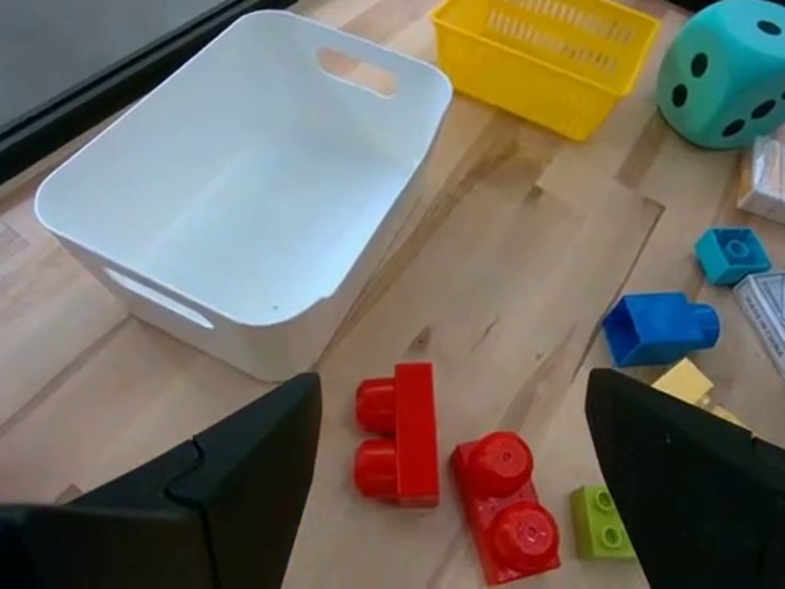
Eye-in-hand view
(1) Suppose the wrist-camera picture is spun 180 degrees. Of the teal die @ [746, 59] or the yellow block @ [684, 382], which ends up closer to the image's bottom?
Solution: The teal die.
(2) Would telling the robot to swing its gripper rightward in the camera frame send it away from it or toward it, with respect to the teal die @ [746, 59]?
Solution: Toward it.
